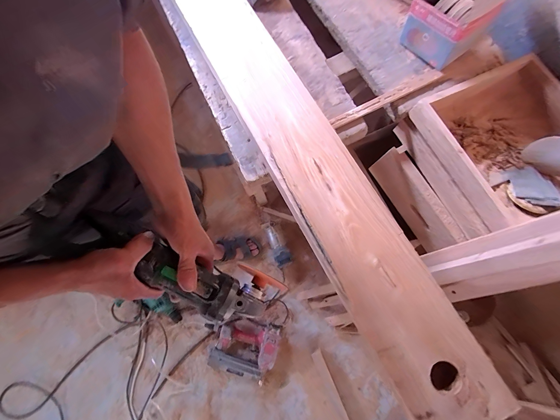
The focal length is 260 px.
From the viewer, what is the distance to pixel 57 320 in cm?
113.7

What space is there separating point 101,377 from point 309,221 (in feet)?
4.14

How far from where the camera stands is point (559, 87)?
0.65m

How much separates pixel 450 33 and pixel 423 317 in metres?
0.57

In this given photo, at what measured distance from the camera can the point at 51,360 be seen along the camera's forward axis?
1122mm

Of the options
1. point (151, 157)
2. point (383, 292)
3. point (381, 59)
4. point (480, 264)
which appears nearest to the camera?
point (151, 157)

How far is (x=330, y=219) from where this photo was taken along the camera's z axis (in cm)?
45.6

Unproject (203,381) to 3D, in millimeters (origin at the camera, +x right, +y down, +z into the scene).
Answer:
(-311, 703, 1080)

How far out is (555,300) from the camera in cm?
88.6

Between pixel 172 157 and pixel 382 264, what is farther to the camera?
pixel 382 264

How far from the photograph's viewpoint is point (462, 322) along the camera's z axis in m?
0.40

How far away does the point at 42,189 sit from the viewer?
0.888 feet

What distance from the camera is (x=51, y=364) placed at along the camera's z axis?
1119mm

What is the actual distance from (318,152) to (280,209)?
77.5cm

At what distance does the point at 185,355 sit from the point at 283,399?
17.40 inches

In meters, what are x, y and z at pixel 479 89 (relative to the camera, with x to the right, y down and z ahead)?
(0.490, -0.295, 0.649)

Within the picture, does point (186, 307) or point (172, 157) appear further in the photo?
point (186, 307)

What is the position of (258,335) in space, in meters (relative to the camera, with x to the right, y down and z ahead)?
(-0.089, 0.505, 1.063)

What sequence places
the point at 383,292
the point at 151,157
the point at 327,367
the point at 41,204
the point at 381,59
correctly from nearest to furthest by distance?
1. the point at 41,204
2. the point at 151,157
3. the point at 383,292
4. the point at 381,59
5. the point at 327,367

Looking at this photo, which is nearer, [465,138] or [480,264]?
[480,264]

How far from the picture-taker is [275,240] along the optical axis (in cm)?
115.5

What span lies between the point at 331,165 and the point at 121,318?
1172 mm

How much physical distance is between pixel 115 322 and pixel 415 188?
1276 mm
